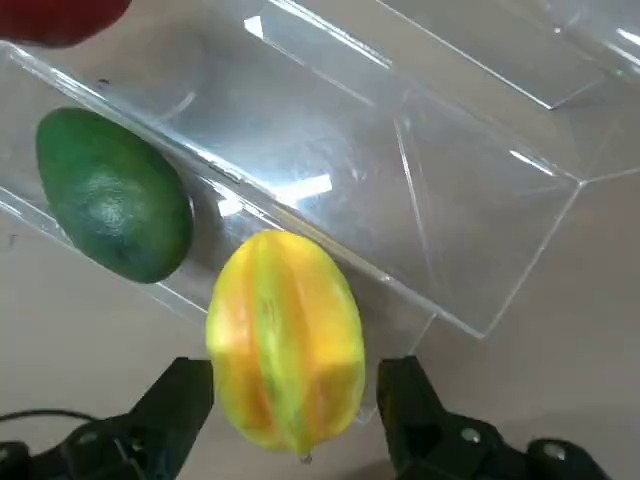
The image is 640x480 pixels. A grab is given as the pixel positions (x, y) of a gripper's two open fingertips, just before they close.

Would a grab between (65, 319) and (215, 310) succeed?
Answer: No

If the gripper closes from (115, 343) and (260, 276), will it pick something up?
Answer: No

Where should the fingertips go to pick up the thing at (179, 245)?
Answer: [[80, 265], [178, 131]]

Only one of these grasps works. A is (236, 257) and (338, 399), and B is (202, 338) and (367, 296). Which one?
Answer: B

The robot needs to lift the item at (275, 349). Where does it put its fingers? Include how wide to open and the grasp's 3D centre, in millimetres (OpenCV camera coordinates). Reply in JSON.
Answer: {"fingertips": [[199, 353], [378, 312]], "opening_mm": 90, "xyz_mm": [-17, 44, 189]}

